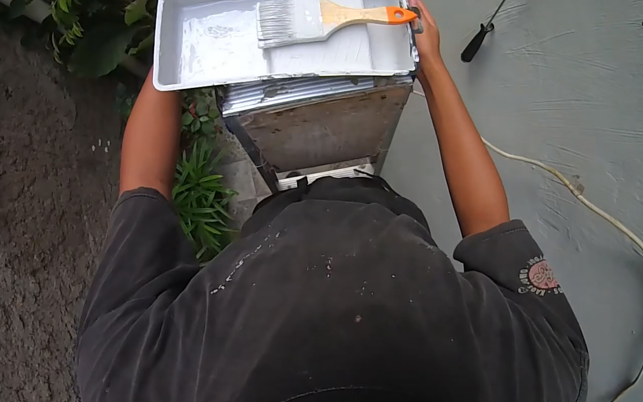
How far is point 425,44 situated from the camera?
1.351 feet

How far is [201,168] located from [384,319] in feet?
6.042

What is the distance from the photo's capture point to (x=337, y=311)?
0.223m

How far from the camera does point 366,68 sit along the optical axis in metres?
0.351

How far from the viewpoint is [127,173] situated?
0.359m

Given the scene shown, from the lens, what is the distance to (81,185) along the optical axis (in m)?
1.368

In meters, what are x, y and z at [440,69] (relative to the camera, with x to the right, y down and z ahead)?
(0.186, -0.198, 0.425)

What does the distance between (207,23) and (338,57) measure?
0.622 feet

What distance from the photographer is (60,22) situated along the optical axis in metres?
0.926

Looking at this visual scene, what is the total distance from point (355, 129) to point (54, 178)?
150.7 cm

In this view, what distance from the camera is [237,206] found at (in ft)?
7.926

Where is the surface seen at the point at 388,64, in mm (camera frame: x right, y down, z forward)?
(94, -187, 395)

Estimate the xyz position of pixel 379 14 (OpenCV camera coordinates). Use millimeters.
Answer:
(73, -225, 326)

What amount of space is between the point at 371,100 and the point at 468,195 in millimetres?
199

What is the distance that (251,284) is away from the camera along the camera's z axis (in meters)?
0.253

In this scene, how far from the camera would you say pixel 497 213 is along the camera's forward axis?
404 mm

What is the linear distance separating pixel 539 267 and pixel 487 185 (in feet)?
0.537

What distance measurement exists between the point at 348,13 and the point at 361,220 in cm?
25.4
